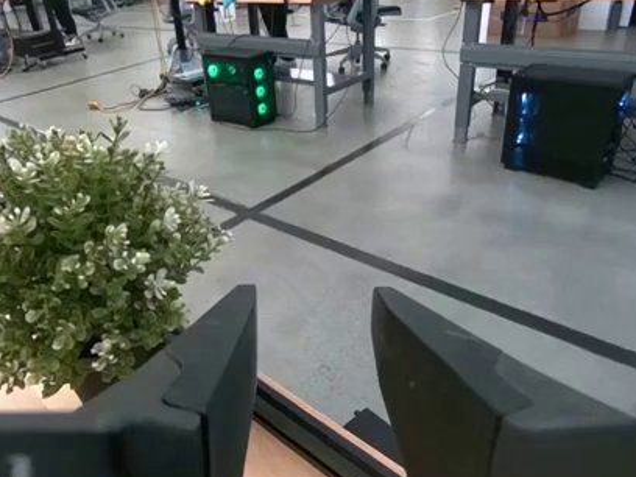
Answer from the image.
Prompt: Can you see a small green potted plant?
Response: yes

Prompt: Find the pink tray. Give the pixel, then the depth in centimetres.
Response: I don't see the pink tray anywhere in the frame.

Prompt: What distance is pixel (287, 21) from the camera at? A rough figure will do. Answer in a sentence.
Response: Its depth is about 339 cm.

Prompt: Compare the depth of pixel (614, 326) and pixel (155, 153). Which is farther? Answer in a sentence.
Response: Pixel (614, 326) is the more distant one.

